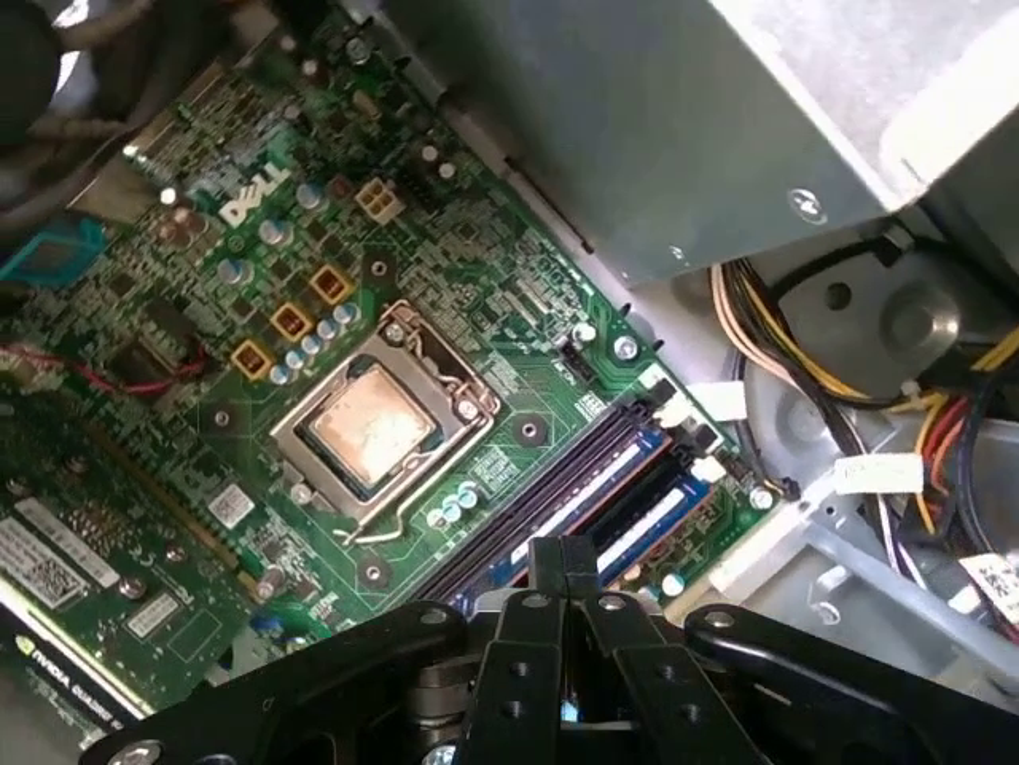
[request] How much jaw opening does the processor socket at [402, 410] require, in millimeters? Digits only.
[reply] 68
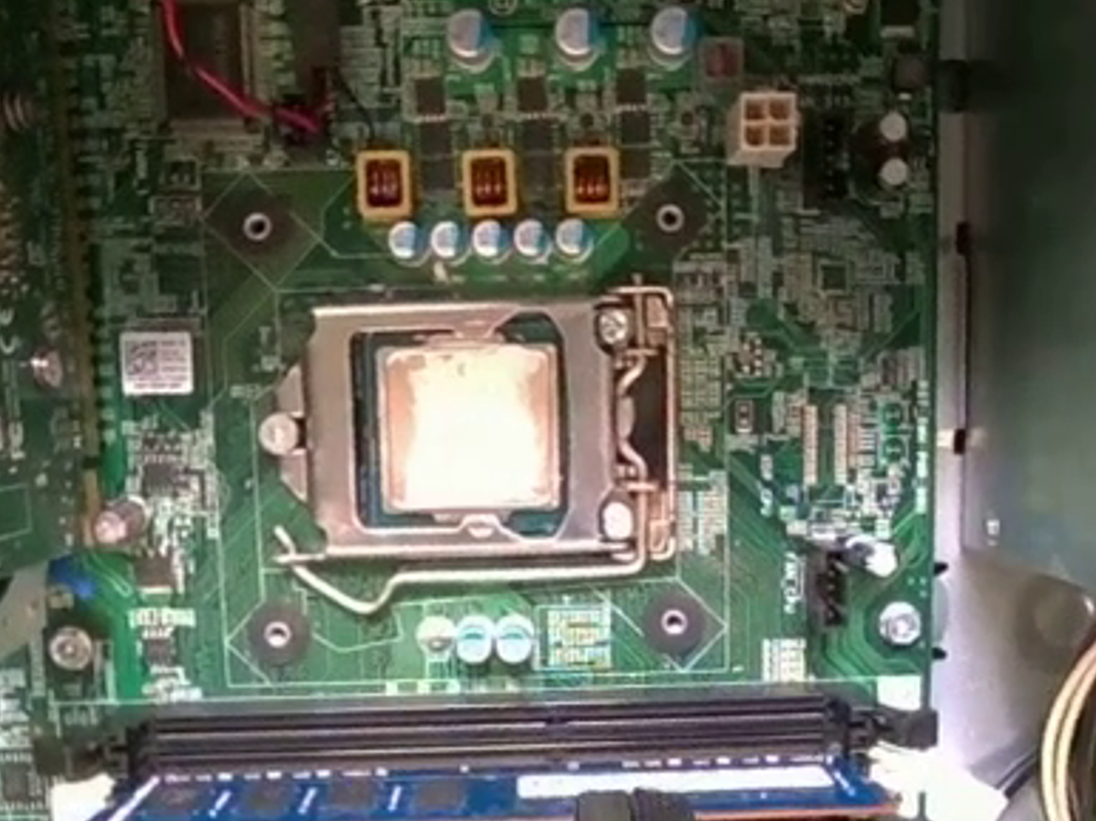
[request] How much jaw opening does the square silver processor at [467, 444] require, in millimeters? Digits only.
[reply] 32
